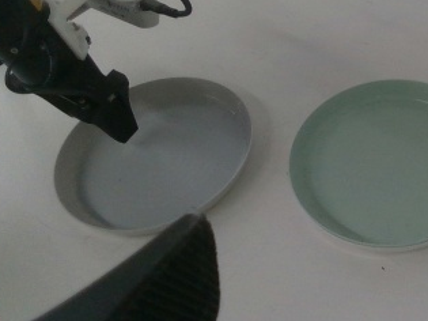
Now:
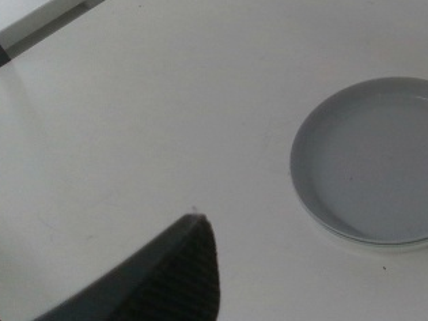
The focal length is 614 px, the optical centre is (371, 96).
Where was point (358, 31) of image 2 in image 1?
[356, 33]
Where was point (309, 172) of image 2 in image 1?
[308, 173]
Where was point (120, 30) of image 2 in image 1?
[119, 30]
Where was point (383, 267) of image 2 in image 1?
[383, 268]
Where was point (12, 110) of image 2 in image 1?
[11, 111]
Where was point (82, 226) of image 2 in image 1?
[82, 227]
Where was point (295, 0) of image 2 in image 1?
[294, 1]
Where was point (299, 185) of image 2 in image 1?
[299, 187]
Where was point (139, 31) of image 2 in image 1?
[138, 32]
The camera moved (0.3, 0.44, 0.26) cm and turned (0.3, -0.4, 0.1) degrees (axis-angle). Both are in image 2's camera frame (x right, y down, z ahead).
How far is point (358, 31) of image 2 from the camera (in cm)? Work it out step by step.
In image 1: (356, 33)
Lens distortion: small
With the camera's turn undone = (356, 33) rotated by (-0.3, 0.4, -0.1) degrees = (360, 36)
Disparity in y = 36 - 31 = 5 px, too small to triangulate
Depth by eye ≈ 68.9 cm
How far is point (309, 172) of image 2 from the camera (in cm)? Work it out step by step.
In image 1: (308, 173)
Lens distortion: small
With the camera's turn undone = (308, 173) rotated by (-0.3, 0.4, -0.1) degrees = (312, 176)
Disparity in y = 176 - 172 = 4 px, too small to triangulate
Depth by eye ≈ 55.6 cm
